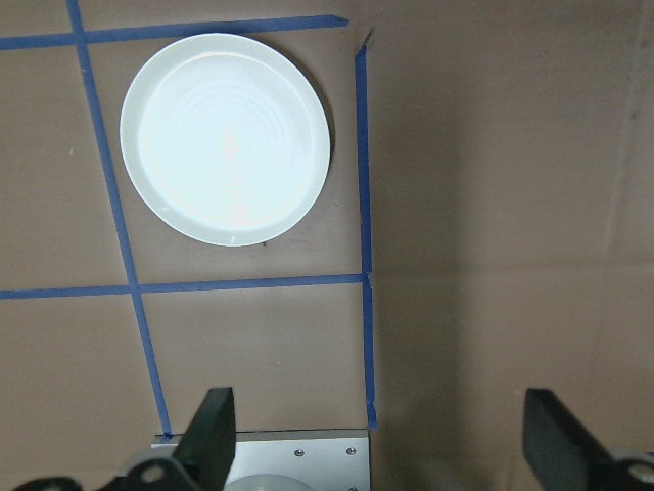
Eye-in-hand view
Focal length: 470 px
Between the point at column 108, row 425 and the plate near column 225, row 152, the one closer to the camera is the plate near column 225, row 152.
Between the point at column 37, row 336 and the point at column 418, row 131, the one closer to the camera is the point at column 418, row 131.
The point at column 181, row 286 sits 48.3 centimeters from the camera.
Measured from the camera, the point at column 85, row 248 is 47.0 centimeters away.
